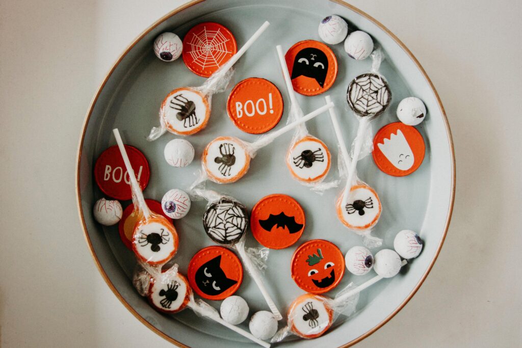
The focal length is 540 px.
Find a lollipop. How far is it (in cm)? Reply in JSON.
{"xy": [303, 143], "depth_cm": 38.5}
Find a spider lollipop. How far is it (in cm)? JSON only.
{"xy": [148, 222], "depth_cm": 37.4}
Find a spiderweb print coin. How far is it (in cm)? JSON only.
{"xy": [208, 48], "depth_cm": 38.6}
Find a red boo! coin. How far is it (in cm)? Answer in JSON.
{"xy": [255, 105], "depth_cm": 38.8}
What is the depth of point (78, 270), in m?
0.404
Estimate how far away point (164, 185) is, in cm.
38.7
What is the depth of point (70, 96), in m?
0.398
